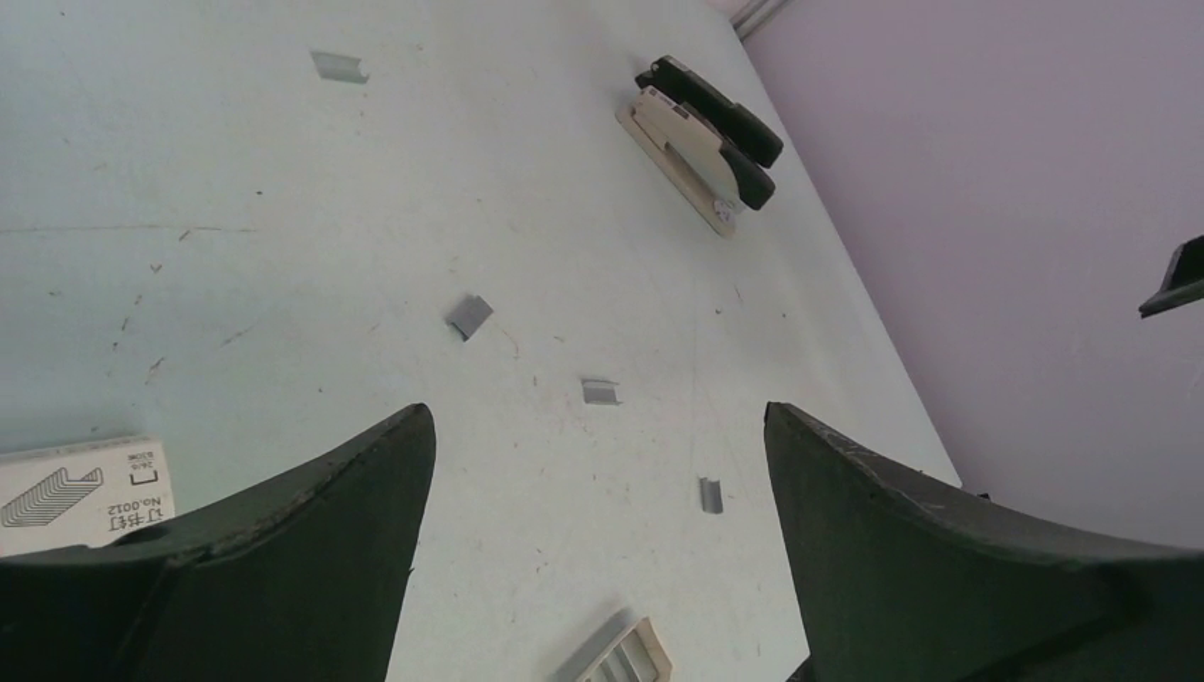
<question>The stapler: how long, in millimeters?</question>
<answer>170mm.</answer>
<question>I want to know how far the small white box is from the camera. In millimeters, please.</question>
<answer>181mm.</answer>
